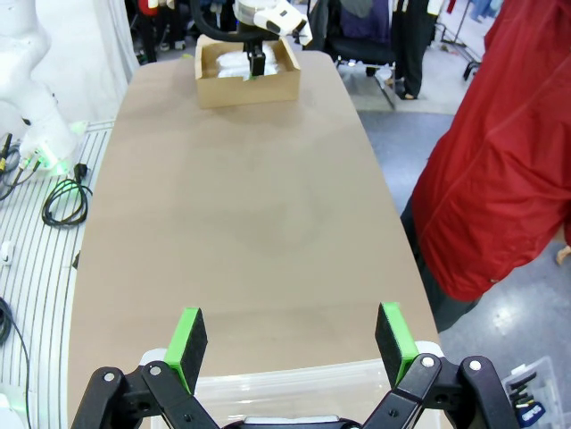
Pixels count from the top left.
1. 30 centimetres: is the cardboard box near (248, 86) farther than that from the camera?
yep
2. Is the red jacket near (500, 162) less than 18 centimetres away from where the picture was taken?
nope
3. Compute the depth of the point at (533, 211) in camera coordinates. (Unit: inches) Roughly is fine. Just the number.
18
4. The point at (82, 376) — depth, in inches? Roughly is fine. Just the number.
15
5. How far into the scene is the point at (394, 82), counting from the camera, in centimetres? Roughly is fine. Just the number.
228
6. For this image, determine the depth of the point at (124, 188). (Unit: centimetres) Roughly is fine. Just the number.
60
